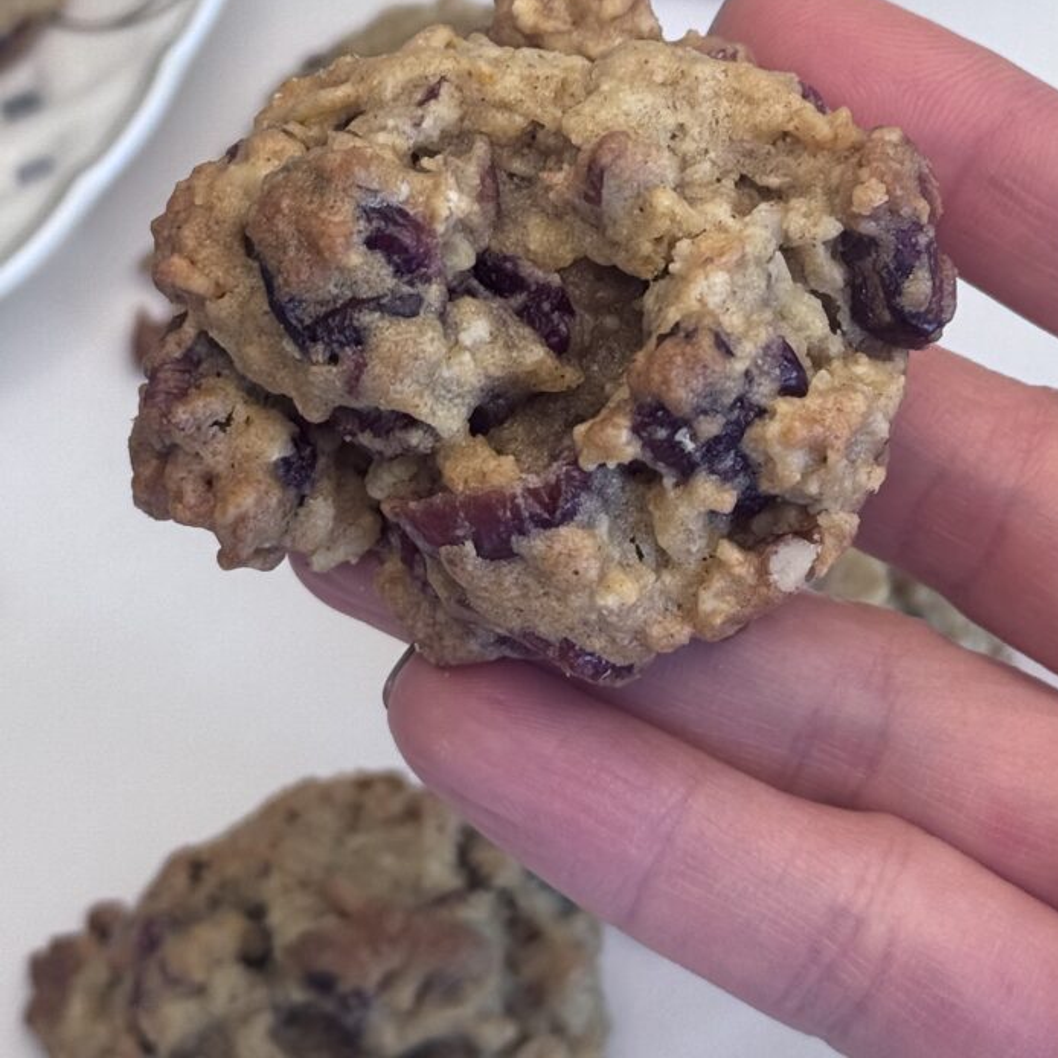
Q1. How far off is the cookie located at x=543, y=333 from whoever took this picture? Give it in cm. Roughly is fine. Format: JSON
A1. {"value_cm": 22}

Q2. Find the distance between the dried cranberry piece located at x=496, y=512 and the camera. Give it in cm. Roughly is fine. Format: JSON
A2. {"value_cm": 21}

